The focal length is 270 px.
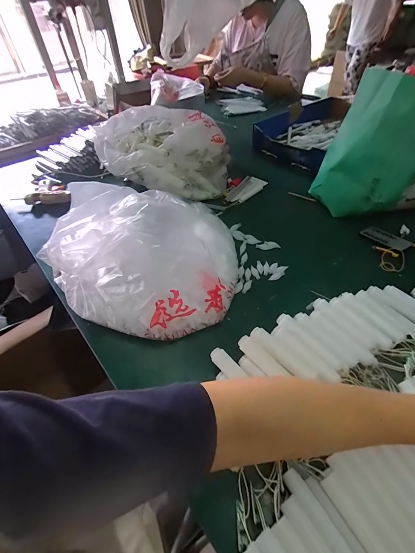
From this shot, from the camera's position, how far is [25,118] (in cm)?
100.4

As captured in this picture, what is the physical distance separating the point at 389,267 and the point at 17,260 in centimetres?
122.2

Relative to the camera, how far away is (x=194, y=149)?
24.00 inches

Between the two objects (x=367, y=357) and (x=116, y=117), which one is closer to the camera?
(x=367, y=357)

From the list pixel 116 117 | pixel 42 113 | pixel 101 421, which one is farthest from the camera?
pixel 42 113

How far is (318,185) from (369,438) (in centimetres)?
51.6

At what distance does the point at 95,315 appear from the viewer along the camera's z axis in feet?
1.369

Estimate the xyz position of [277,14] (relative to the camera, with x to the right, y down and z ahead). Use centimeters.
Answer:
(26.5, -100.1, 103.3)

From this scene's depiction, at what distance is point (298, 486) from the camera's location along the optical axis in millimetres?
258

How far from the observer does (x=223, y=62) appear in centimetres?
130.9

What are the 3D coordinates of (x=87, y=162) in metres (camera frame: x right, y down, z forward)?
(-0.374, -0.354, 0.843)

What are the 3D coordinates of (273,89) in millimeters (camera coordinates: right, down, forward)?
(290, -820, 1185)

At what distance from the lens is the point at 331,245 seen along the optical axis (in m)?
0.526

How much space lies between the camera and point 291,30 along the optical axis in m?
1.050

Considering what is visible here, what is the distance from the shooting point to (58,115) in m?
1.080

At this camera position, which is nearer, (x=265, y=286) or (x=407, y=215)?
(x=265, y=286)

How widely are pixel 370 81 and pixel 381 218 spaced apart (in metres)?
0.246

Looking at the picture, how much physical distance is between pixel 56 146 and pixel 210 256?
75.2 cm

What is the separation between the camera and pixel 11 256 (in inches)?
41.67

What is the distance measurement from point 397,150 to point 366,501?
0.497 meters

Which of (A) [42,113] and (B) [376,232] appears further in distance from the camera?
(A) [42,113]

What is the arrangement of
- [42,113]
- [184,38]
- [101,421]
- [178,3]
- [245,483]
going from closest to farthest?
[101,421], [245,483], [178,3], [184,38], [42,113]

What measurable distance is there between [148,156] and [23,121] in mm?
727
